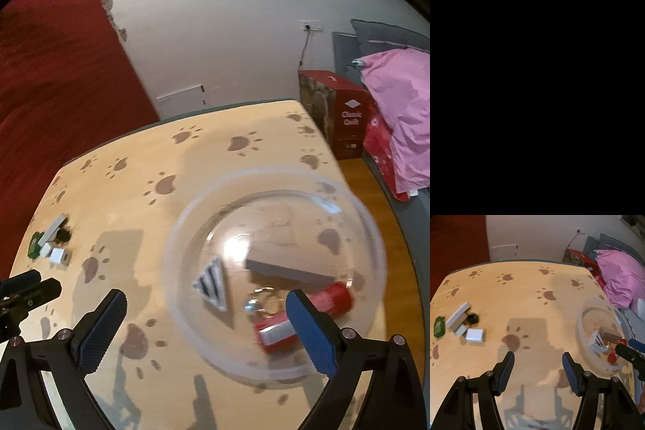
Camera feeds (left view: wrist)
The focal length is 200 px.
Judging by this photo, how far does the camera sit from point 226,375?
0.148m

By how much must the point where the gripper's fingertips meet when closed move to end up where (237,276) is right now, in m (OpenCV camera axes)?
(0.028, 0.016, 0.081)

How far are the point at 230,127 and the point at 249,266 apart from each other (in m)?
0.290

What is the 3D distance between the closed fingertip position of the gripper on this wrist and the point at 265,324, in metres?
0.063

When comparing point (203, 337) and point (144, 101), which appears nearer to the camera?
point (203, 337)

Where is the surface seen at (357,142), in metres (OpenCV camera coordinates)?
(0.938, -0.504, 1.053)

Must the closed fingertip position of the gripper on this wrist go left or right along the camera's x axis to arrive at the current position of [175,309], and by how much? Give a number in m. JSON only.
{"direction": "left", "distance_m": 0.033}

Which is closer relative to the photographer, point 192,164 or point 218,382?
point 218,382

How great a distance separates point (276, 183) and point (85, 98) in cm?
100.8

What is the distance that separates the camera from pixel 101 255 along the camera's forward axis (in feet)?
0.892

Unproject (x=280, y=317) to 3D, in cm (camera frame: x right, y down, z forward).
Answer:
(5.5, 8.2, 14.5)

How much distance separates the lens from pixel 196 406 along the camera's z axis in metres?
0.131

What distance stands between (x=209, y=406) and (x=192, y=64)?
5.743 ft

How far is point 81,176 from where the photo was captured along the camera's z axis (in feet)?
1.468

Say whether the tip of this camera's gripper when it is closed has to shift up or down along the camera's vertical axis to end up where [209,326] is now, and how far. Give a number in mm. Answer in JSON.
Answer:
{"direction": "down", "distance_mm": 62}

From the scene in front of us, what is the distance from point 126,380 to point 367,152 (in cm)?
156.1

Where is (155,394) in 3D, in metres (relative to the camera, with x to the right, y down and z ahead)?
(-0.062, 0.187, 0.144)

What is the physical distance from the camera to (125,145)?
1.496ft

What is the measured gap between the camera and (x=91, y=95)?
771 mm

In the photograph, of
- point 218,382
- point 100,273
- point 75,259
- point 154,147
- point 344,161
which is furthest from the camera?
point 344,161

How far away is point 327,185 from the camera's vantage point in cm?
21.4

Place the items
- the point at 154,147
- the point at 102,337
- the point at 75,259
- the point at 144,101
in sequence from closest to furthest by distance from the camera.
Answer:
1. the point at 102,337
2. the point at 75,259
3. the point at 154,147
4. the point at 144,101

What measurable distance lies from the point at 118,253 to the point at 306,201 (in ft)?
0.866

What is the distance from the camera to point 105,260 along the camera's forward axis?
10.44 inches

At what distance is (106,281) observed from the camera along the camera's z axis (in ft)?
0.796

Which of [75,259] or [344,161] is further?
[344,161]

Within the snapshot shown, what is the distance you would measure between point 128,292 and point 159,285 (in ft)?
0.145
